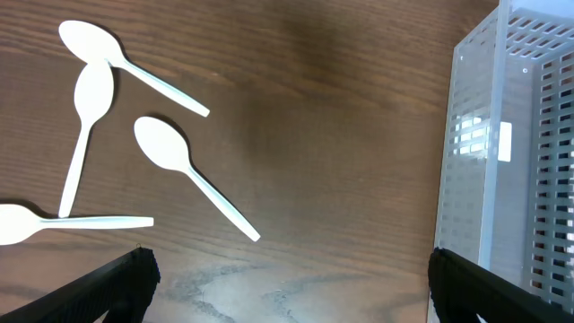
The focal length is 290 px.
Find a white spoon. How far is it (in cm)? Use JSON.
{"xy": [160, 140], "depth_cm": 29.7}
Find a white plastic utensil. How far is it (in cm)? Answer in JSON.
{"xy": [22, 223], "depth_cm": 27.9}
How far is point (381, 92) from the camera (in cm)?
32.7
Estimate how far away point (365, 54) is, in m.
0.33
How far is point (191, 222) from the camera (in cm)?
29.6
